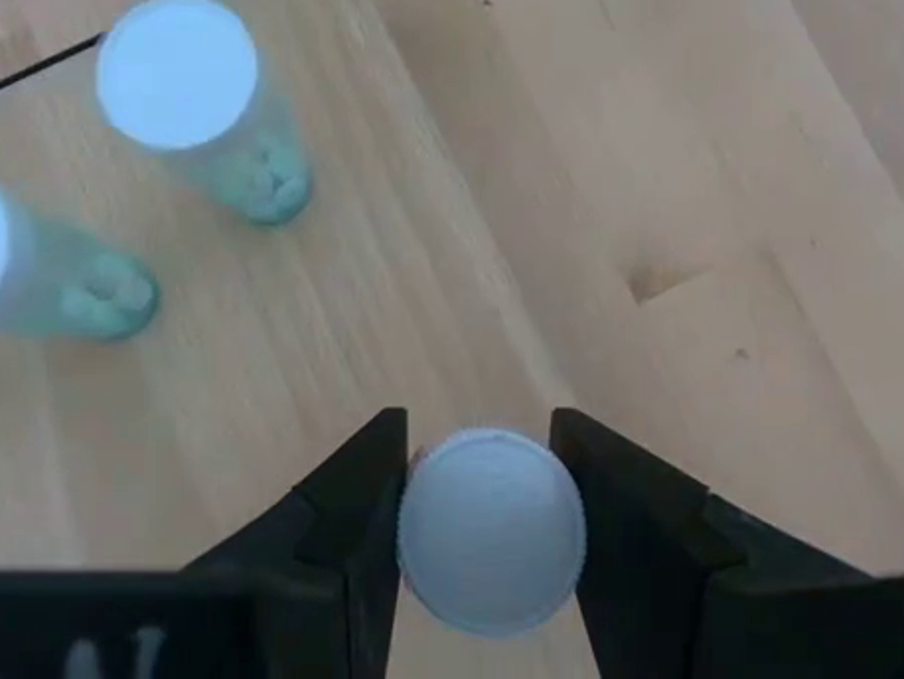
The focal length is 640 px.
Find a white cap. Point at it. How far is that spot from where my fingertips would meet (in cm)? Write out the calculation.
Where the fingertips would meet: at (489, 434), depth ≈ 10.9 cm
White cap: at (492, 522), depth ≈ 8.5 cm
Ahead = object depth - fingertip depth = 8.5 - 10.9 = -2.4 cm
Right of the fingertips ≈ -0.2 cm
Down from the fingertips ≈ 0.8 cm
Total distance = √(ahead² + right² + down²) = √((-2.4)² + (-0.2)² + 0.8²) = 2.5 cm
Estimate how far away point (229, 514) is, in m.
0.157
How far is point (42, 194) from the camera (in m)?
0.165
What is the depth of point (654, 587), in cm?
7.0
